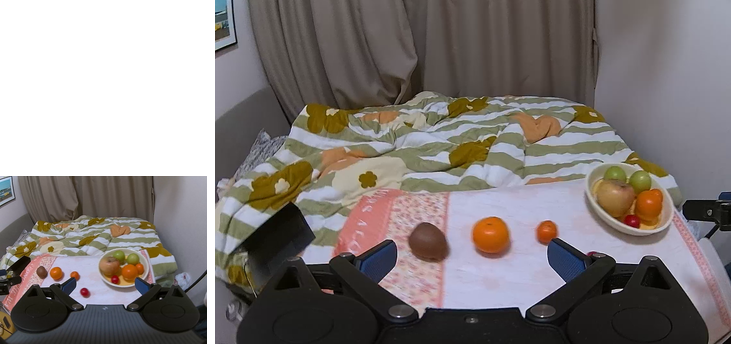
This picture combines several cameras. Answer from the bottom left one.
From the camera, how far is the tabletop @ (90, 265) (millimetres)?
It's about 422 mm away.

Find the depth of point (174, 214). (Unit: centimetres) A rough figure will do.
67 cm or so.

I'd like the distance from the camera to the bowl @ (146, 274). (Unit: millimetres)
Looks like 313 mm.

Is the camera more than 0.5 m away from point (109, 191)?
yes

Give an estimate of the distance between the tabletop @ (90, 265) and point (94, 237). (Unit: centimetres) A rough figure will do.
55 cm

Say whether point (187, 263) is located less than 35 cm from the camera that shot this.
no

